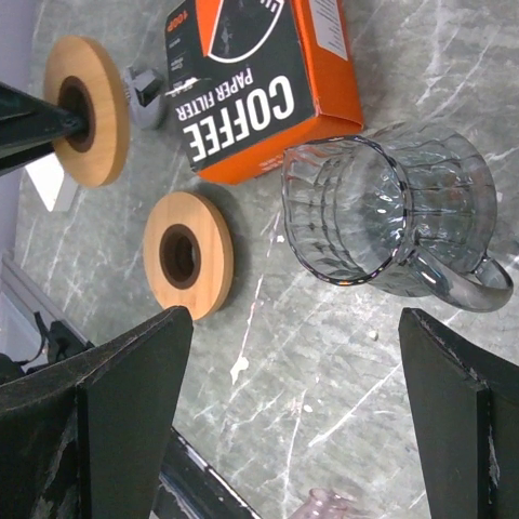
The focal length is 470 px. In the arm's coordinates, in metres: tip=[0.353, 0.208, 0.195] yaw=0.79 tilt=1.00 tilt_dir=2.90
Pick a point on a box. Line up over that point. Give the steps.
Box: pixel (262, 75)
Going straight down, the gripper lands at: (430, 285)
Offset right in the image ≈ -0.132 m
Offset up in the image ≈ 0.131 m
Image right, in the arm's axes = (cos(yaw), sin(yaw)) = (cos(0.79), sin(0.79)) = (0.704, 0.710)
Image up, in the arm's axes = (-sin(yaw), cos(yaw)) = (-0.710, 0.704)
Move = offset right * image right + offset up * image up = -0.132 * (0.704, 0.710) + 0.131 * (-0.710, 0.704) = (-0.186, -0.001) m
Goal = tip + move = (0.353, 0.208) + (-0.186, -0.001) = (0.167, 0.207) m
Distance to move = sqrt((-0.186)^2 + (-0.001)^2) = 0.186 m
Lined up before the move (within 0.02 m)? 0.186 >= 0.02, so no
